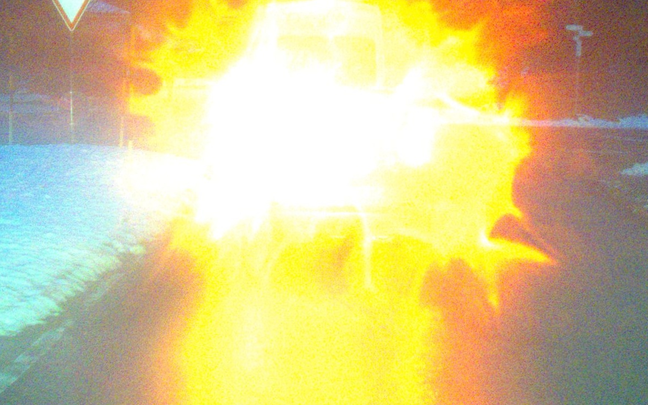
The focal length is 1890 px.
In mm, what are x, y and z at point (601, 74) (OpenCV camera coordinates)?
(8844, -4050, 60087)

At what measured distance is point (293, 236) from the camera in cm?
1578

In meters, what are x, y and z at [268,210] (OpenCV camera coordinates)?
(-0.46, 0.06, 15.81)

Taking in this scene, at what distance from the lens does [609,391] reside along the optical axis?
1008 cm

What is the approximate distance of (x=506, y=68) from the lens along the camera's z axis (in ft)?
227

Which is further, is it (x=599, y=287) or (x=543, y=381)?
(x=599, y=287)

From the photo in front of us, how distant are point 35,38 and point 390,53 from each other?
24.2 feet

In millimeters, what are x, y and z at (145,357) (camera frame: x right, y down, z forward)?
(-1018, 876, 10807)

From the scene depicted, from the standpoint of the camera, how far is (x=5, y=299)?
12.0 meters

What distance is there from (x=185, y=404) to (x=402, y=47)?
19.3 m

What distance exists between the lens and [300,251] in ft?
51.9

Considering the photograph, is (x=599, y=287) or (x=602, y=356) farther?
(x=599, y=287)

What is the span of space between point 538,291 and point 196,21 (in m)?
19.4

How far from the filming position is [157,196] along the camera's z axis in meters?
21.8

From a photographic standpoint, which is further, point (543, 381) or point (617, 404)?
point (543, 381)

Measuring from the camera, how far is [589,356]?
11.3 m

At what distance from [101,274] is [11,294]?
231cm

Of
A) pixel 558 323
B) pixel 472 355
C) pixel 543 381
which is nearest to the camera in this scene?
pixel 543 381

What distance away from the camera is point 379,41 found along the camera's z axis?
2820 cm

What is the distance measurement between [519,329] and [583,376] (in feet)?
6.46

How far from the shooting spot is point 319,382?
10130 millimetres

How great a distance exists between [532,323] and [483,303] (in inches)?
42.0

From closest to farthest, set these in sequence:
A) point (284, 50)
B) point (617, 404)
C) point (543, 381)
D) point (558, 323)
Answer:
point (617, 404) < point (543, 381) < point (558, 323) < point (284, 50)
